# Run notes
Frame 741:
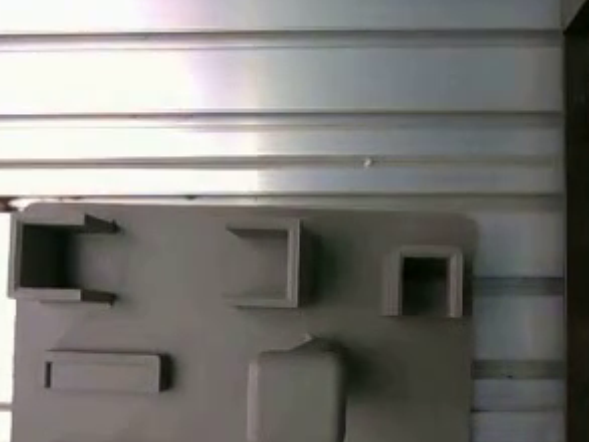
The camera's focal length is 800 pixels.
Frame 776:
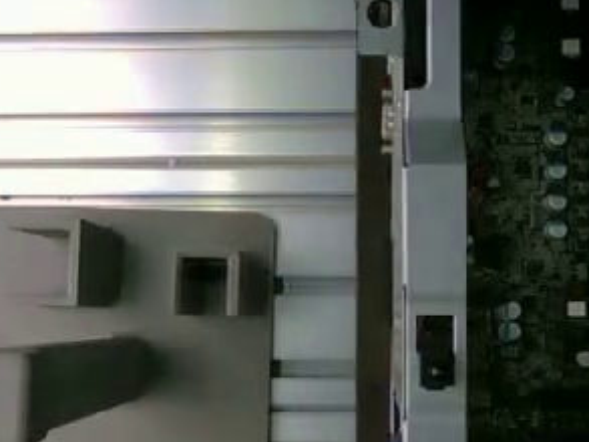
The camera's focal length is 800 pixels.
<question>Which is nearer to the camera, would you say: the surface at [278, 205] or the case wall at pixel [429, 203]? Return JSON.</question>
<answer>{"estimate": "case wall at pixel [429, 203]"}</answer>
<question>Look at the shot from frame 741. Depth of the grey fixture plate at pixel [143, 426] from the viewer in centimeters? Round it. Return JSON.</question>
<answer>{"estimate_cm": 37}</answer>
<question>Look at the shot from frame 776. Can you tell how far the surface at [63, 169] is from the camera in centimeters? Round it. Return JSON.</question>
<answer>{"estimate_cm": 40}</answer>
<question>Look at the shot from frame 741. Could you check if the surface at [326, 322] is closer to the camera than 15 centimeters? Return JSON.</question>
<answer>{"estimate": false}</answer>
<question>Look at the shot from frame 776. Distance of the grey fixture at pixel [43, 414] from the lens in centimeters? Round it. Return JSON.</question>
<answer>{"estimate_cm": 26}</answer>
